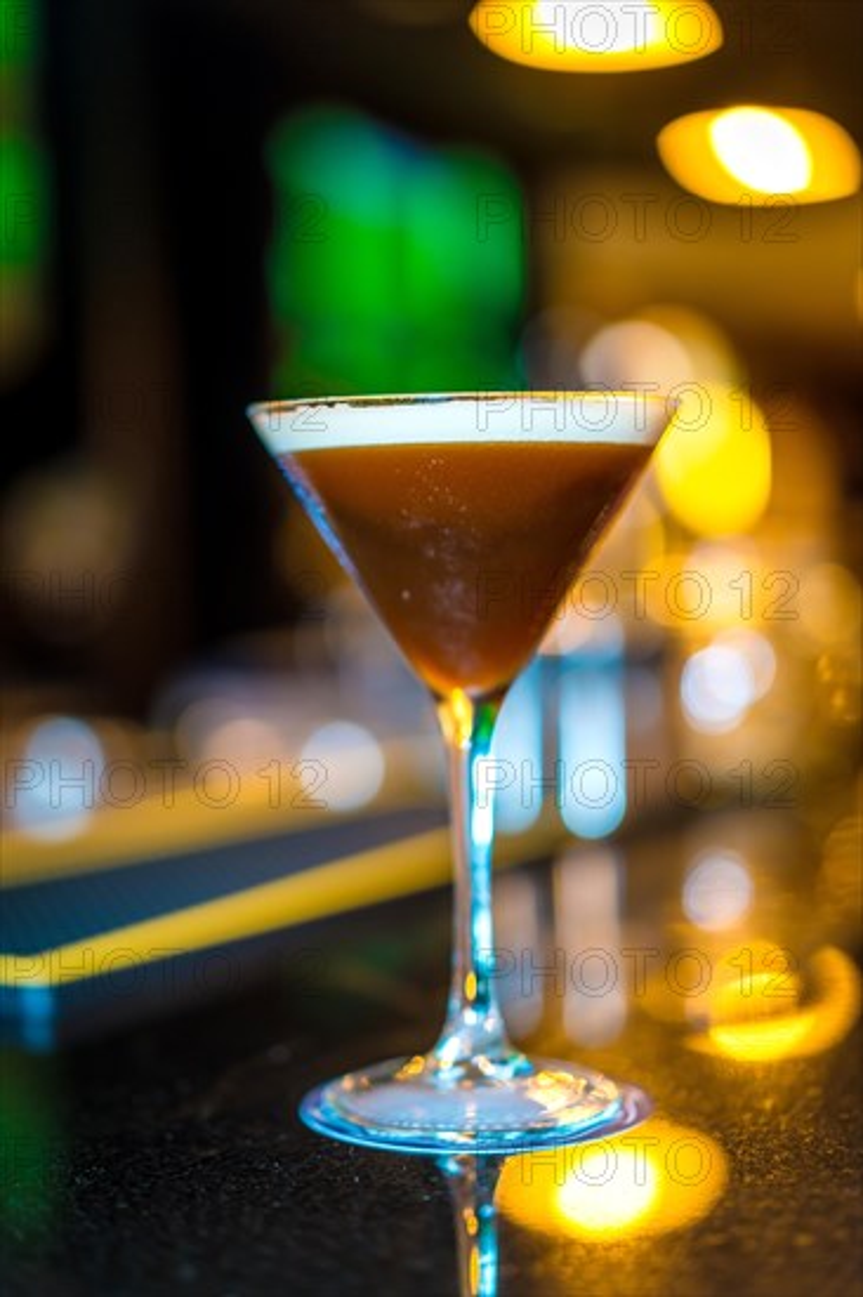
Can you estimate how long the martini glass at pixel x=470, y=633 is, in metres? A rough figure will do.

I make the martini glass at pixel x=470, y=633 about 0.18 metres.

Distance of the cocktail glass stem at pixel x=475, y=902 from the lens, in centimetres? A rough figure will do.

69 centimetres or so.

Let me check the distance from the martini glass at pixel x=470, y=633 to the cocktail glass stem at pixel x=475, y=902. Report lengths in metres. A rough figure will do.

About 0.07 metres apart.

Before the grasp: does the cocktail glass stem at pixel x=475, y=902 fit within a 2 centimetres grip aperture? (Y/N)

Y.

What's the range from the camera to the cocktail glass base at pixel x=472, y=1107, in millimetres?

Around 660 millimetres.

